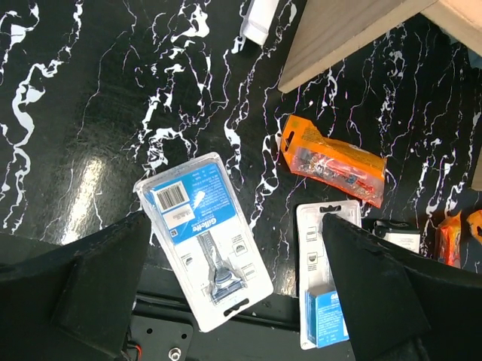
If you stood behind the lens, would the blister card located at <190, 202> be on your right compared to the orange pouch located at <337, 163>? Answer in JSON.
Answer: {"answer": "no"}
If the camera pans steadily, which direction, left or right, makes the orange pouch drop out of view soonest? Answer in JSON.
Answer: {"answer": "left"}
